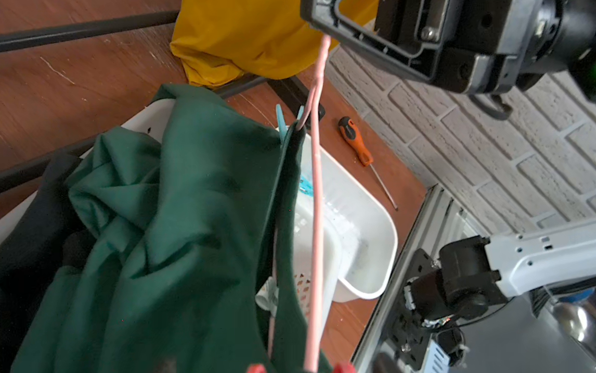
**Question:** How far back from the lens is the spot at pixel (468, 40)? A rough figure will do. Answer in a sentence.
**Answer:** It's about 7 in away.

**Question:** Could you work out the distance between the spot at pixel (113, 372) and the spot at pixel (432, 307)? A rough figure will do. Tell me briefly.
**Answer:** roughly 18 in

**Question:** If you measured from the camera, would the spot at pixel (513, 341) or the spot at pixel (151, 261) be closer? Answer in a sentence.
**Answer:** It's the spot at pixel (151, 261).

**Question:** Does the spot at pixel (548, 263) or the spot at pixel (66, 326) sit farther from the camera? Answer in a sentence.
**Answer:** The spot at pixel (548, 263), it's more distant.

